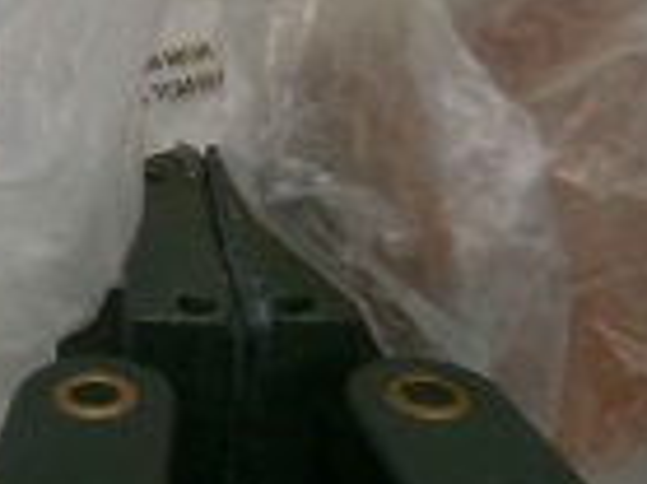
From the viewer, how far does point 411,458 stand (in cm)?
6.9

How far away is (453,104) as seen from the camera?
0.146 metres

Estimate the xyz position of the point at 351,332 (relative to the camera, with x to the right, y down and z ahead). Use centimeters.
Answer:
(0.2, 0.7, 8.2)

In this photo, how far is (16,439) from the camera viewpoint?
2.63 inches

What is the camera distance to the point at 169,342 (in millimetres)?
81

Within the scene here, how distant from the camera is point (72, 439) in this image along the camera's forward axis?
0.222 ft

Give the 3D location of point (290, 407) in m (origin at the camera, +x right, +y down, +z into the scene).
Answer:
(-0.003, 0.013, 0.082)

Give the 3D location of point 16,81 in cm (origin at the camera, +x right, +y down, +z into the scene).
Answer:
(-4.1, -2.1, 12.9)

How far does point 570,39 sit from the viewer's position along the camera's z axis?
0.160m

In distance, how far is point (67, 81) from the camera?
12.9cm

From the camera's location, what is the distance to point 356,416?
7.4 cm

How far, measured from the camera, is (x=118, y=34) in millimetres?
130
